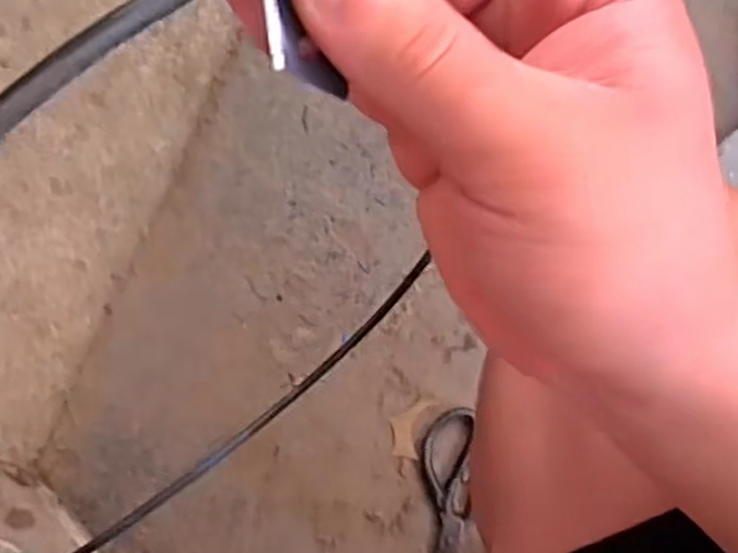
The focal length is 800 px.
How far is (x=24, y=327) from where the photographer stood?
2.572 feet

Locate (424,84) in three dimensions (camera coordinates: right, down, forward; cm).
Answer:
(1.2, -3.8, 16.1)

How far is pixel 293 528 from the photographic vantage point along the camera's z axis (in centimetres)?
78.6

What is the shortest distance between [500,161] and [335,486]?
0.667 meters

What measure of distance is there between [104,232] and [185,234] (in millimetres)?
80

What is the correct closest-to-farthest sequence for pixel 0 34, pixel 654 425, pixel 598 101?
pixel 598 101 < pixel 654 425 < pixel 0 34

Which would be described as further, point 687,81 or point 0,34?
point 0,34

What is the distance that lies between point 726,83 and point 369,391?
49.0cm

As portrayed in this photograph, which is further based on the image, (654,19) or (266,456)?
(266,456)

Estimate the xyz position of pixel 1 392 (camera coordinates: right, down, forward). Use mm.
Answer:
(-337, 108, 782)

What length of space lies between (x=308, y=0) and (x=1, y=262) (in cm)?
70.4

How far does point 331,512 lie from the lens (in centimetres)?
78.7

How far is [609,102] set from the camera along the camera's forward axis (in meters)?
0.163

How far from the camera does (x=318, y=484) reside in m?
0.786

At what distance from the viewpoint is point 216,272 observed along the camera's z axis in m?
0.771

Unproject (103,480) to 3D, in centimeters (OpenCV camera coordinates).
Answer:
(-24.7, 19.2, 78.4)

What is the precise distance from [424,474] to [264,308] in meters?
0.224

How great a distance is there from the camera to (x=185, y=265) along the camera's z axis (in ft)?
2.526

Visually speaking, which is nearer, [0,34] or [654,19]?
[654,19]

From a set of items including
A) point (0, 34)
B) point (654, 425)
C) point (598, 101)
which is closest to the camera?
point (598, 101)

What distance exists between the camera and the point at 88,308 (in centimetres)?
78.5

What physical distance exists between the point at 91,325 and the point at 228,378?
0.453 feet

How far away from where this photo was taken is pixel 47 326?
78.7 cm
